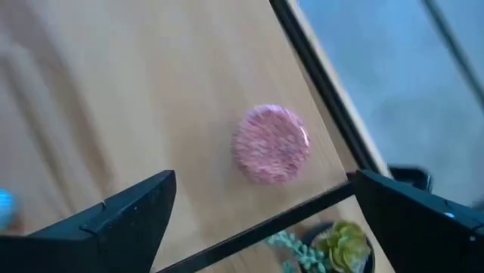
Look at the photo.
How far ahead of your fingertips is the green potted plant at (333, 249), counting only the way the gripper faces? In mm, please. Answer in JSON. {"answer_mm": 127}
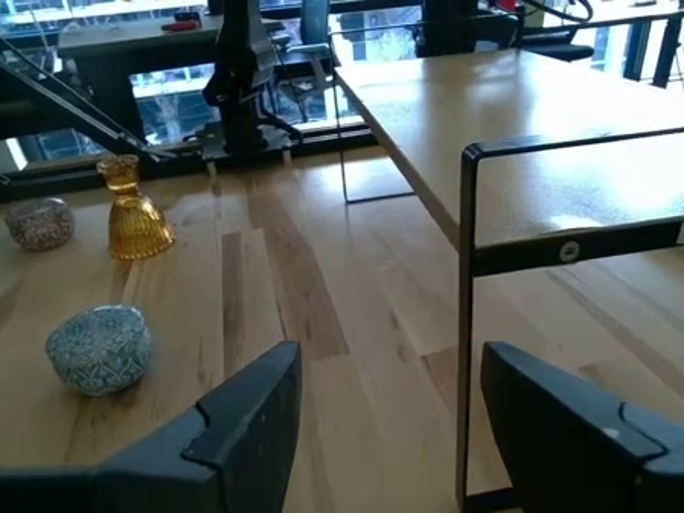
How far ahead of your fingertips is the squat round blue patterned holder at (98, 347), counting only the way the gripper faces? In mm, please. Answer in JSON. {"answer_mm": 181}
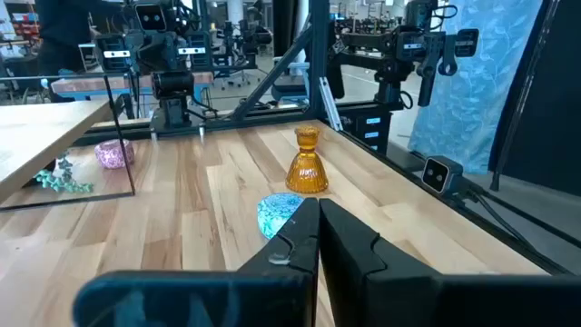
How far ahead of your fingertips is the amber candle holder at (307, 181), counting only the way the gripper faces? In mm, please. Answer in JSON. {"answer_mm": 333}
